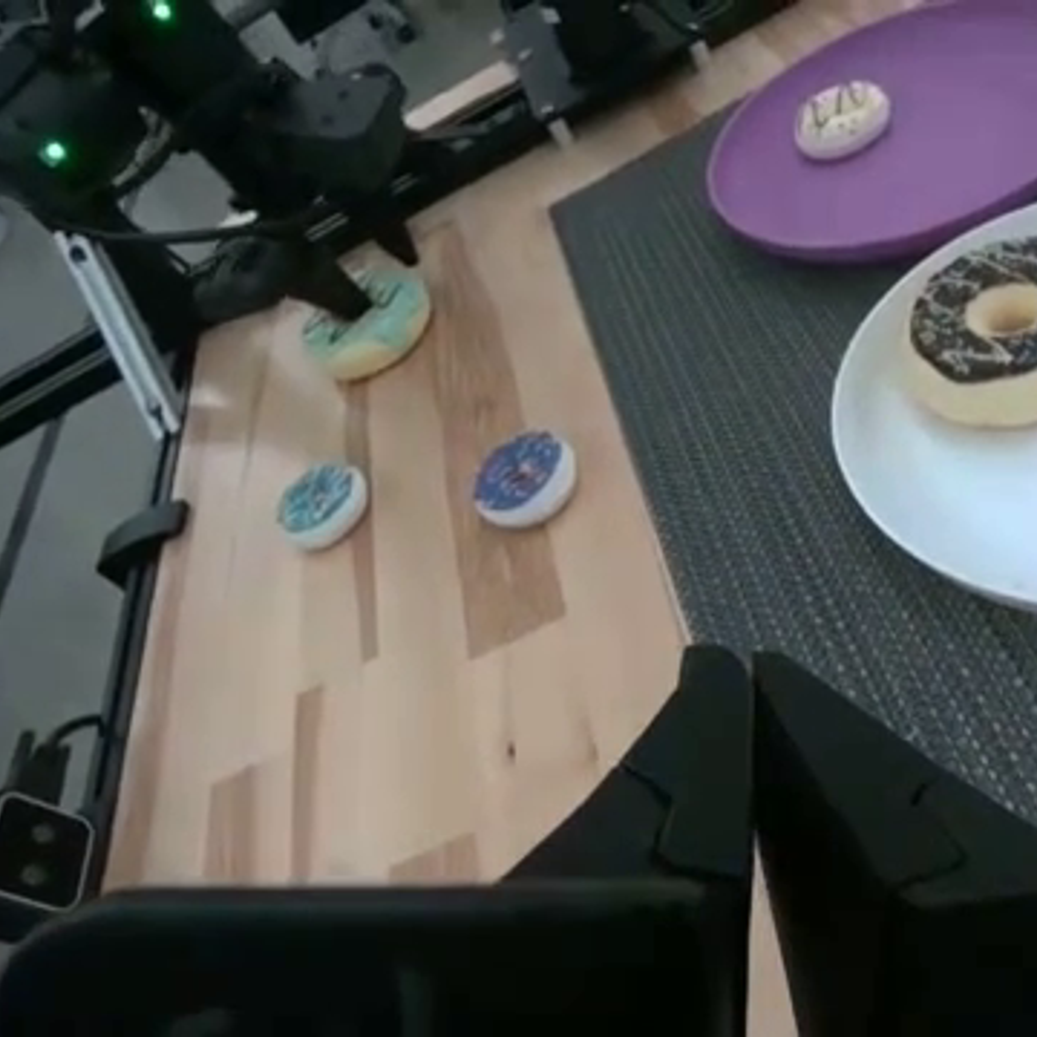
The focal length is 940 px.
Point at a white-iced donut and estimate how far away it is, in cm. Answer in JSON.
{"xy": [842, 119], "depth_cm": 47.7}
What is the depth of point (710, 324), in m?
0.456
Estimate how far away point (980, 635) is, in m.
0.304
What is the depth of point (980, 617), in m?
0.308
